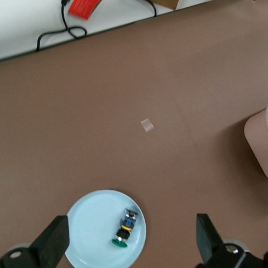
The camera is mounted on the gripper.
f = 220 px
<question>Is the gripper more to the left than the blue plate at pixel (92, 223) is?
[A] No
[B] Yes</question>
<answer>[A]</answer>
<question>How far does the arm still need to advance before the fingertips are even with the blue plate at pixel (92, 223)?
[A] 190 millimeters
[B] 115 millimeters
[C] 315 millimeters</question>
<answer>[C]</answer>
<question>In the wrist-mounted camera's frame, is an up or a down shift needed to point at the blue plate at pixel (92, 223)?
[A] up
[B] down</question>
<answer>[B]</answer>
